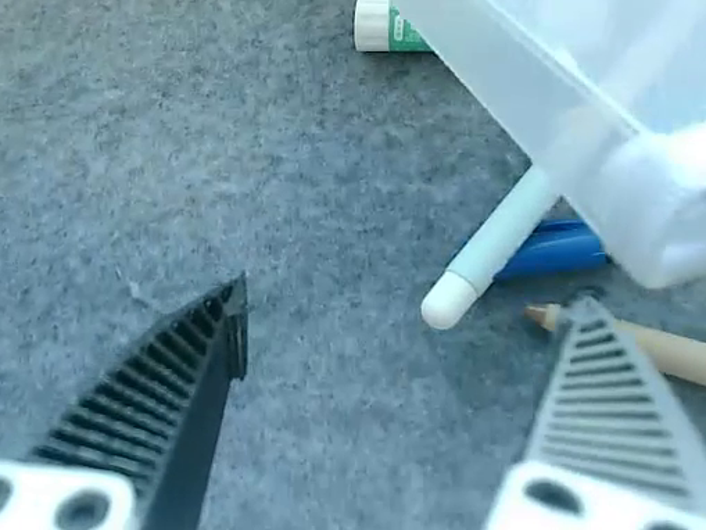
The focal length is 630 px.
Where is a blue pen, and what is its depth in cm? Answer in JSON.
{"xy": [554, 251], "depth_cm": 19.4}
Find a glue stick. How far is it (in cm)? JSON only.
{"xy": [389, 24], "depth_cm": 23.1}
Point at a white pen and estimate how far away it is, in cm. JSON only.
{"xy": [495, 246], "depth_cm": 18.9}
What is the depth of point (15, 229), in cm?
24.9
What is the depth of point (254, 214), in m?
0.227
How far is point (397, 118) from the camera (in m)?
0.228
